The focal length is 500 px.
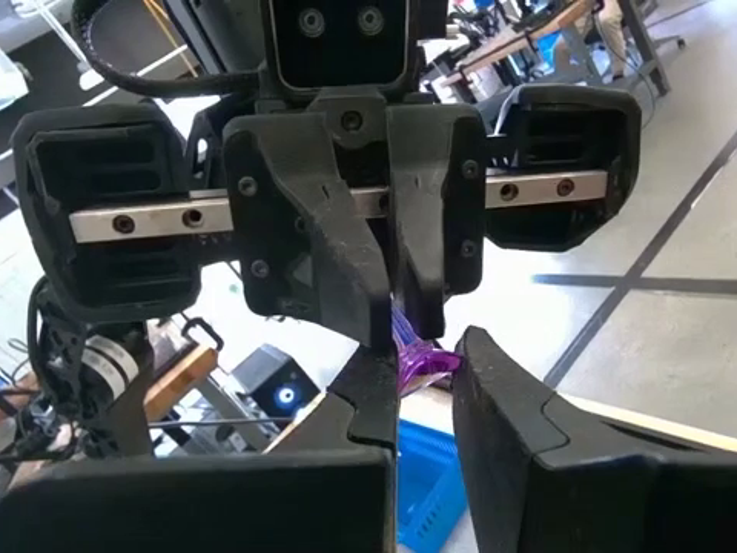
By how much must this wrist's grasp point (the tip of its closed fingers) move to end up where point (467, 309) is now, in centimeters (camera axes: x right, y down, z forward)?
(52.2, 15.9, 257.0)

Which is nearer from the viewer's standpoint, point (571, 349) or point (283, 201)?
point (283, 201)

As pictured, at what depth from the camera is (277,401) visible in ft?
8.25

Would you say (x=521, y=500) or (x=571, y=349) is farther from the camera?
(x=571, y=349)

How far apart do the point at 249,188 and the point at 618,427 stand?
0.42 metres

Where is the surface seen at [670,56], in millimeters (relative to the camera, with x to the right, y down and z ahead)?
(2437, -1778, 3871)

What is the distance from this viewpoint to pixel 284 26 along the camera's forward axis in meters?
0.16

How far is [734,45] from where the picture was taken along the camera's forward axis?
10.724ft

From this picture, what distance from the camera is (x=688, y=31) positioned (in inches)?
160.51

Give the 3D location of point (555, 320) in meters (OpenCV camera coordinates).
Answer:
(0.803, 0.187, 2.108)

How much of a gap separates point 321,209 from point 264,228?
0.03 m

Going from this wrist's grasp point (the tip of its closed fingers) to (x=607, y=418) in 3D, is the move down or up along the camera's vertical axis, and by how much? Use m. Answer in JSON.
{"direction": "down", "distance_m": 0.114}

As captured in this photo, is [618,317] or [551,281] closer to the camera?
[618,317]

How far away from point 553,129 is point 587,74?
351.2 centimetres

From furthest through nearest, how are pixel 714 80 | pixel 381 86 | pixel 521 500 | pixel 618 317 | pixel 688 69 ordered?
pixel 688 69, pixel 714 80, pixel 618 317, pixel 381 86, pixel 521 500

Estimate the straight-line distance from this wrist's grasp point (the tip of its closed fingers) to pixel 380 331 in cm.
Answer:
2.0

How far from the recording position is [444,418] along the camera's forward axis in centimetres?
61.6

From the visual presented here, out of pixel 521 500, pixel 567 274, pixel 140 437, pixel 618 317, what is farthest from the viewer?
pixel 567 274

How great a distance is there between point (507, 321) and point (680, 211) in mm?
917

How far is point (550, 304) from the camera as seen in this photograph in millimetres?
2209

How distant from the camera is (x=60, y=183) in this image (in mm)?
153

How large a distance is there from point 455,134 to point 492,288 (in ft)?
8.61

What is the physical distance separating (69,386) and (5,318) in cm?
357.9

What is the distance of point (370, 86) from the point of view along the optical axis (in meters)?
0.17

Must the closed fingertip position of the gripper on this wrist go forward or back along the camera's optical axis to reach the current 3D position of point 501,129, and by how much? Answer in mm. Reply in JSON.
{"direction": "forward", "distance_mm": 59}

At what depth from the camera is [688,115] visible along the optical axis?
2.85 m

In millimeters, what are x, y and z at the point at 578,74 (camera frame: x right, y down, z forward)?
(1378, -1325, 3190)
